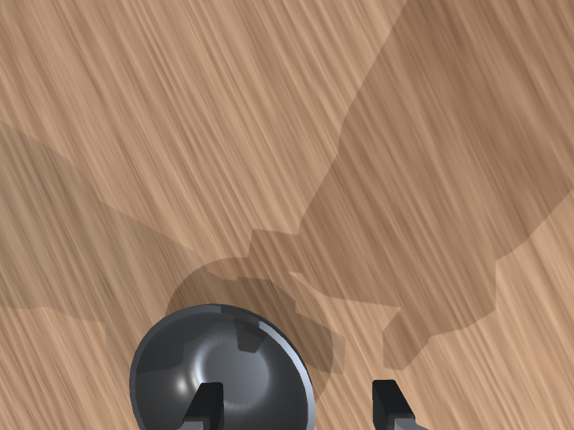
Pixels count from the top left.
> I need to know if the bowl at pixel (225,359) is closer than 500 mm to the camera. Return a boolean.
True
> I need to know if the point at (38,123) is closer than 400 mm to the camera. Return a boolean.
True
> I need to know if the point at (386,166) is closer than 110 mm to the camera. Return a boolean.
False
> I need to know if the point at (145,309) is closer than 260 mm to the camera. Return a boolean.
True
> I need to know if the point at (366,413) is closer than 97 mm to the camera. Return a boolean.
False
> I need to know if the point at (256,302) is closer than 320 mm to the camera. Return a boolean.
True
